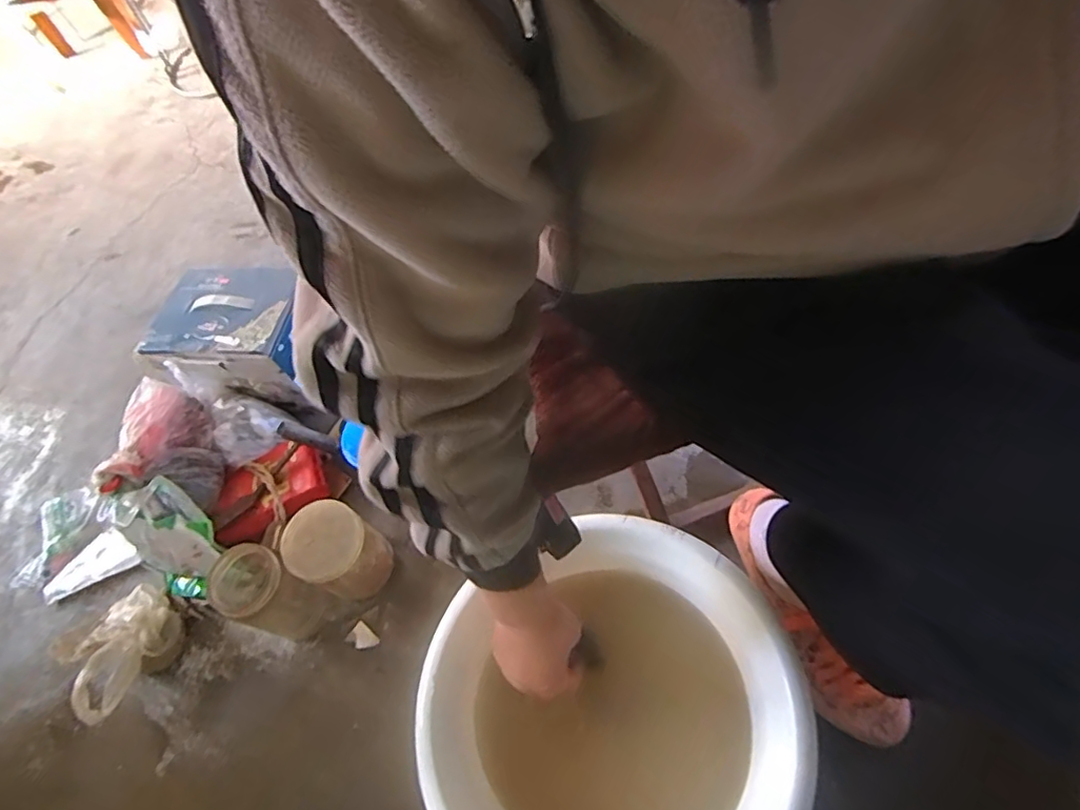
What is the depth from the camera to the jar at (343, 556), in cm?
67.7
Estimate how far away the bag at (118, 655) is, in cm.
68.8
